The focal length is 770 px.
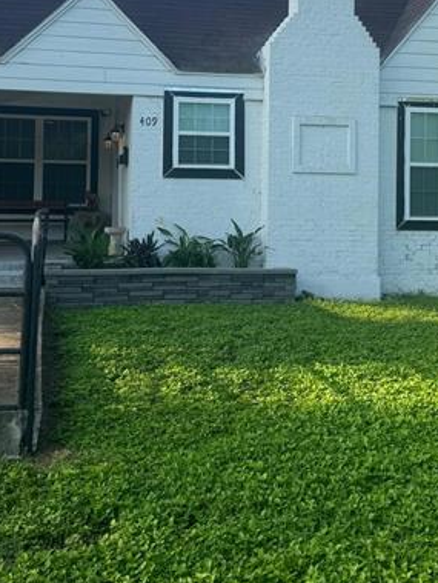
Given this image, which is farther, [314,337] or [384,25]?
[384,25]

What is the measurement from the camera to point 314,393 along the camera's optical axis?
19.0 feet

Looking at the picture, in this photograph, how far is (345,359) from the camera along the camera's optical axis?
22.5 ft

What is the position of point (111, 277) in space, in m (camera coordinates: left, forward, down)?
(1.34, 9.69, -0.19)

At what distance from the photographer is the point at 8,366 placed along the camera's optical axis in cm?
601

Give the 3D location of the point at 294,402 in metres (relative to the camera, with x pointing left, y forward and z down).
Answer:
(-0.53, 5.56, 0.76)

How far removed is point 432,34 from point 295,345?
19.8 ft

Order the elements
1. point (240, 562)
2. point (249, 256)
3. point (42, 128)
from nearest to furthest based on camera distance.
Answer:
1. point (240, 562)
2. point (249, 256)
3. point (42, 128)

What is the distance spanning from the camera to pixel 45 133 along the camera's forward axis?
526 inches

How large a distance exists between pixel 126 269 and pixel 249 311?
1.69 m

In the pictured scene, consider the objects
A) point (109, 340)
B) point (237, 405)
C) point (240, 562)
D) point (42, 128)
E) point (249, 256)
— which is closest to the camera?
point (240, 562)

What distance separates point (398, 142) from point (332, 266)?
6.92 feet

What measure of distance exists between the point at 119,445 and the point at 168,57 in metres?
7.28

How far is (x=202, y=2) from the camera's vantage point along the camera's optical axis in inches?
472

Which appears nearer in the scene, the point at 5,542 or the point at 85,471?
the point at 5,542

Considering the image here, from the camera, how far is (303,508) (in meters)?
3.80

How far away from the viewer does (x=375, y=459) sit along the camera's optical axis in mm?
4405

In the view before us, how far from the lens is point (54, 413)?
17.6ft

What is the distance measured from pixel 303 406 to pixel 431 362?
72.3 inches

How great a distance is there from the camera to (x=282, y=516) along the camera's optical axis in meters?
3.73

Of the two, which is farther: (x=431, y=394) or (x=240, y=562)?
(x=431, y=394)

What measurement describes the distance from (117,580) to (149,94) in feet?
27.3

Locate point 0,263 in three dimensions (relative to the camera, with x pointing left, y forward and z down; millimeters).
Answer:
(2925, 10440, -390)
